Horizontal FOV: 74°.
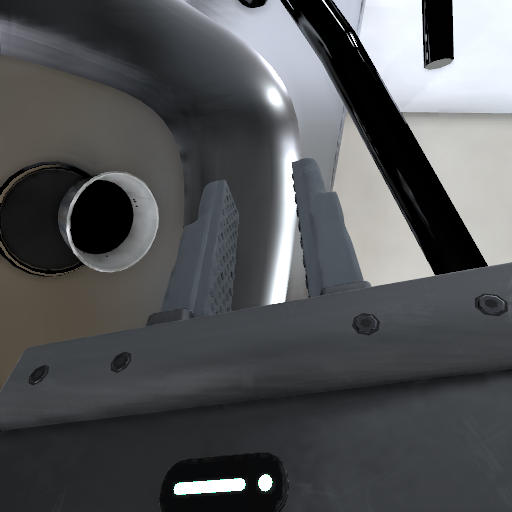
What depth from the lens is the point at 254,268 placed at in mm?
394

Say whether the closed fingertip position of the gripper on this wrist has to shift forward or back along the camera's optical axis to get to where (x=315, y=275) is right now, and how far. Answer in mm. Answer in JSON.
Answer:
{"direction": "back", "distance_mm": 60}

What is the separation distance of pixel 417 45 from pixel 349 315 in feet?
2.187

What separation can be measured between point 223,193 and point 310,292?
0.068 m

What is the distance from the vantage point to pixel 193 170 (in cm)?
40.6

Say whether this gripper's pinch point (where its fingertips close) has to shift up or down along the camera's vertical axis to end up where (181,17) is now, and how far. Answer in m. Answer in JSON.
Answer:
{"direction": "up", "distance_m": 0.109}

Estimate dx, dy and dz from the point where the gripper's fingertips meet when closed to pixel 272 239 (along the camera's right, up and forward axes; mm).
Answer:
(15, -11, 225)

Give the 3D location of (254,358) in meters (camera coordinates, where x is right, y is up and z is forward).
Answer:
(0.000, -0.019, 0.063)

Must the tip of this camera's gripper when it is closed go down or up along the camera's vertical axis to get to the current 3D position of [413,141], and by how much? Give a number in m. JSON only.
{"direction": "up", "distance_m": 0.027}

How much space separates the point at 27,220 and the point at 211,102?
0.196 meters

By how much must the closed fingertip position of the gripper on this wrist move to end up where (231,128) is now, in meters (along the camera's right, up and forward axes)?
(-0.029, 0.102, 0.198)

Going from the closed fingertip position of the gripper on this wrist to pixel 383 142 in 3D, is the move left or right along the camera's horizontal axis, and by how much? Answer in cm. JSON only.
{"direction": "right", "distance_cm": 6.0}

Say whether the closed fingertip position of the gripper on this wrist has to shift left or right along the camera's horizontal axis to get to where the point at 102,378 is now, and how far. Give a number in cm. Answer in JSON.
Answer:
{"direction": "left", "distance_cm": 3.5}

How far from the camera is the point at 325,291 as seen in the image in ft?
0.277

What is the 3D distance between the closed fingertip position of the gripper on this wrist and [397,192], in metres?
0.070

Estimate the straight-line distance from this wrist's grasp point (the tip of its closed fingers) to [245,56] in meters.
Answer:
0.151

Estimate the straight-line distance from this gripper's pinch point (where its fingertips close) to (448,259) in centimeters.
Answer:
9.1

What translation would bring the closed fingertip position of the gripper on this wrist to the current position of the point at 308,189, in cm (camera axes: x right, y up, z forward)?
(1.5, -0.6, -2.9)

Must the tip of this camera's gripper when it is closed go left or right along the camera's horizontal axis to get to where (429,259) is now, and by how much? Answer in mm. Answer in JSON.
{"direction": "right", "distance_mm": 81}

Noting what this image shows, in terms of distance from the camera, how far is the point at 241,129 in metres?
0.345
